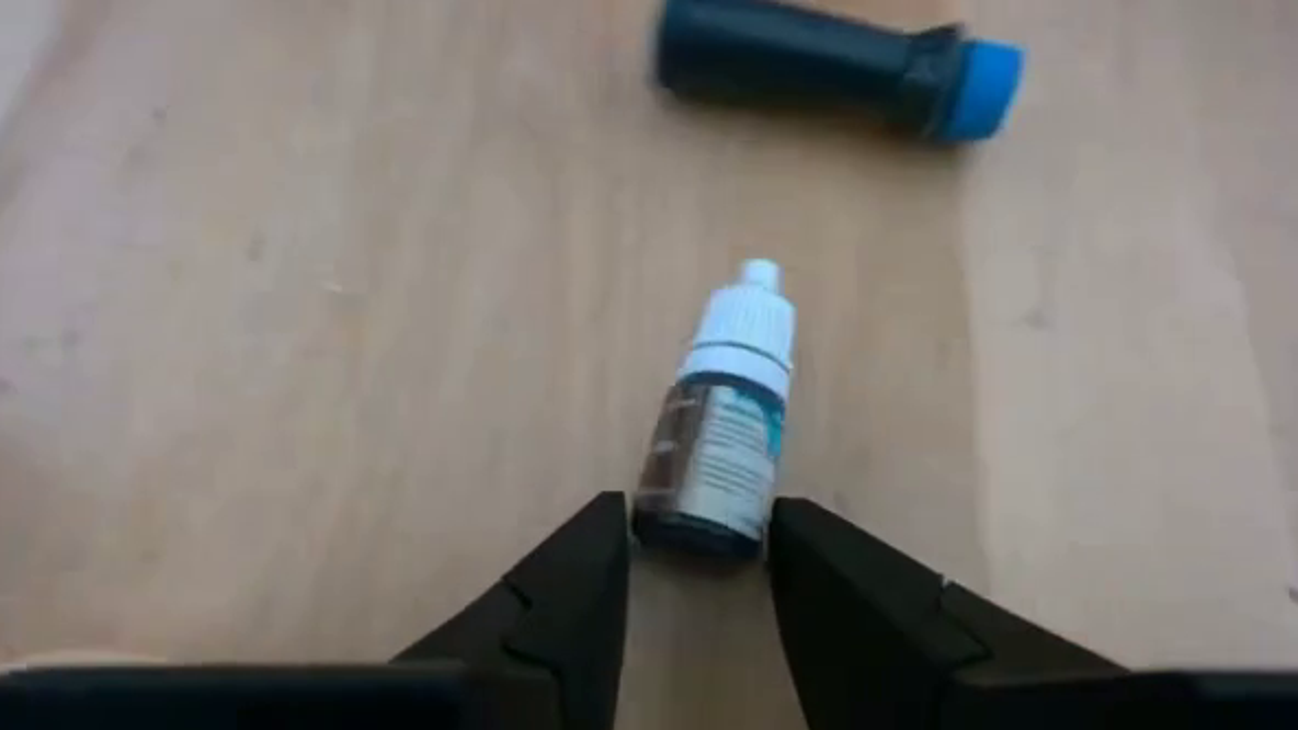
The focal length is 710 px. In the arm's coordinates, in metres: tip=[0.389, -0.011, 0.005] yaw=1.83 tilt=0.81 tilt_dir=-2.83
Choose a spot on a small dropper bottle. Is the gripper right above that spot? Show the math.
Small dropper bottle: pixel (722, 448)
Spot straight below the gripper: (694, 518)
Error right in the picture ≈ 0.004 m
Error up in the picture ≈ 0.006 m
Picture right, in the arm's axes = (cos(yaw), sin(yaw)) = (cos(1.83), sin(1.83)) = (-0.256, 0.967)
Picture up, in the arm's axes = (-sin(yaw), cos(yaw)) = (-0.967, -0.256)
Move = error right × picture right + error up × picture up = 0.004 × (-0.256, 0.967) + 0.006 × (-0.967, -0.256) = (-0.007, 0.002) m
Goal = tip + move = (0.389, -0.011) + (-0.007, 0.002) = (0.382, -0.009) m
Distance to move = √((-0.007)² + 0.002²) = 0.007 m
Lined up (within 0.02 m)? 0.007 < 0.02, so yes
